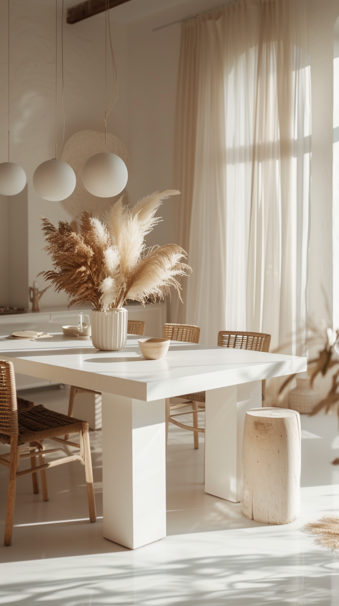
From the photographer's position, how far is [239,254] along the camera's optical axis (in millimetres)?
5266

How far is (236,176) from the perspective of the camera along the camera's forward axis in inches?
207

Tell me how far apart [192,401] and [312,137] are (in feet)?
8.16

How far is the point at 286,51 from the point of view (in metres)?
4.74

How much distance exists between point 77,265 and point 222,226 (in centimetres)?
263

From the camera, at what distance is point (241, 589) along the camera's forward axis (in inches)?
84.2

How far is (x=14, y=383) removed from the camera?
8.25 ft

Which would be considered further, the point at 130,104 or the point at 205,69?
the point at 130,104

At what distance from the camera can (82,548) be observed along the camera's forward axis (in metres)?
2.47

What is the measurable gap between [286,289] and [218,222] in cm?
98

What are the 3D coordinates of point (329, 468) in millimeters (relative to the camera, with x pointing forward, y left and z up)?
(3459, -952, -984)

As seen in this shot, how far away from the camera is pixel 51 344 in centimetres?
327

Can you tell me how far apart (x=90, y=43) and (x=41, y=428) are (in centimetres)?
481

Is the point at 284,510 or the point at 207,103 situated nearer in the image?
the point at 284,510

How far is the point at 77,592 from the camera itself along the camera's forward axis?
2.12m

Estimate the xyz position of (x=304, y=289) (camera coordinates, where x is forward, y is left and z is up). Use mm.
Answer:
(4789, -1116, 115)

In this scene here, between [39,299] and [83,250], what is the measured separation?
2.90 meters

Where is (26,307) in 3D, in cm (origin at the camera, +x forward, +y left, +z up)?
(571, 140, -4)

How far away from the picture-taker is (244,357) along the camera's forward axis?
2844 mm

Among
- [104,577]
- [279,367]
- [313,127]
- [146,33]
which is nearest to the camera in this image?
[104,577]

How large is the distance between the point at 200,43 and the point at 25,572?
4.77 metres

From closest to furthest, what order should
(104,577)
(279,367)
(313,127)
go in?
(104,577)
(279,367)
(313,127)

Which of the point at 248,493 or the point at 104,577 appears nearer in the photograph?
the point at 104,577
